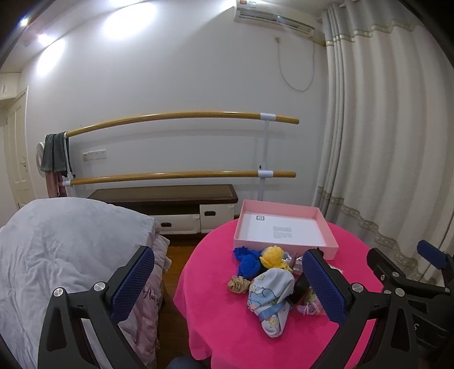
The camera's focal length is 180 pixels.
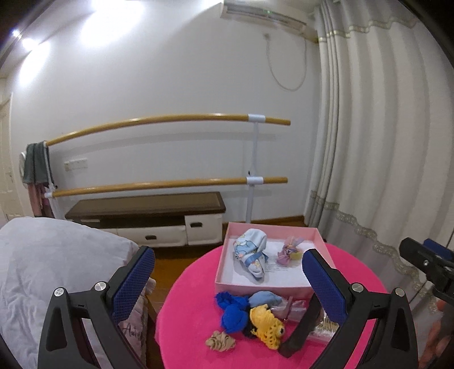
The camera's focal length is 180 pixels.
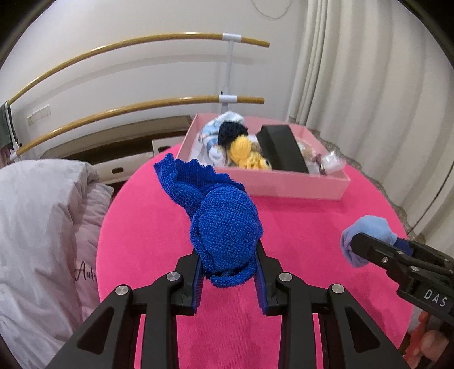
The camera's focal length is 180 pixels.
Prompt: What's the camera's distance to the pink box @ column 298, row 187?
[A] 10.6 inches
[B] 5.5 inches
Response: [A] 10.6 inches

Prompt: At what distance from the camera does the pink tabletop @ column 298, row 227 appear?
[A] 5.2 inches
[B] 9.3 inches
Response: [B] 9.3 inches

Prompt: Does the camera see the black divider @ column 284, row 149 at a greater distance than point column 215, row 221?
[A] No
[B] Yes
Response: [B] Yes

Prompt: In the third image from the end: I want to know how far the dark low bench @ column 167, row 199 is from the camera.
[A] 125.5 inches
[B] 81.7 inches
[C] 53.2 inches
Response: [C] 53.2 inches

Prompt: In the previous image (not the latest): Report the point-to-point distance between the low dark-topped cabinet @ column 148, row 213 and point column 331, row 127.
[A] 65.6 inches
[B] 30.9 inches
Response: [A] 65.6 inches

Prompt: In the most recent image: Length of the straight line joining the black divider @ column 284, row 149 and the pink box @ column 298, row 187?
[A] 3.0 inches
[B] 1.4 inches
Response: [A] 3.0 inches

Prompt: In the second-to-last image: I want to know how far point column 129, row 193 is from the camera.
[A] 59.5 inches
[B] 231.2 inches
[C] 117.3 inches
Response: [A] 59.5 inches

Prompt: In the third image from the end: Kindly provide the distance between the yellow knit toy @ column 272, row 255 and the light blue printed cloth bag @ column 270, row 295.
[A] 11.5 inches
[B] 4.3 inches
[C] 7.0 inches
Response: [B] 4.3 inches

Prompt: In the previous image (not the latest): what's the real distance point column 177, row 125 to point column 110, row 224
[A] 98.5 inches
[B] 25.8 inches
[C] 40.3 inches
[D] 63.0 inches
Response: [C] 40.3 inches

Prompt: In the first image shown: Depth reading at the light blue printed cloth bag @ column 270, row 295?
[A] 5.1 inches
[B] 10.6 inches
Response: [B] 10.6 inches

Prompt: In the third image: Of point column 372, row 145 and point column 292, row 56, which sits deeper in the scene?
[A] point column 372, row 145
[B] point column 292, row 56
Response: [B] point column 292, row 56

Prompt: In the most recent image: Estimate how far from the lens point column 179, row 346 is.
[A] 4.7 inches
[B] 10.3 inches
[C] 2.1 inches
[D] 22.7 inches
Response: [A] 4.7 inches

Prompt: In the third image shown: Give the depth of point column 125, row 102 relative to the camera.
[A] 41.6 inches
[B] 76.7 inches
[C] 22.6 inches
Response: [A] 41.6 inches

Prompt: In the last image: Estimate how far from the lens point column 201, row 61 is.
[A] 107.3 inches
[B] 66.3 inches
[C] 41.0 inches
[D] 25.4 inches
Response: [C] 41.0 inches

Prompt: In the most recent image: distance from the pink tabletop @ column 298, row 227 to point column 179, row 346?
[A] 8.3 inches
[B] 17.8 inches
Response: [A] 8.3 inches

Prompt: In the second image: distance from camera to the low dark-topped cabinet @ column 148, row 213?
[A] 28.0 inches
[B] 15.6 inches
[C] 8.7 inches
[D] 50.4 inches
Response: [D] 50.4 inches

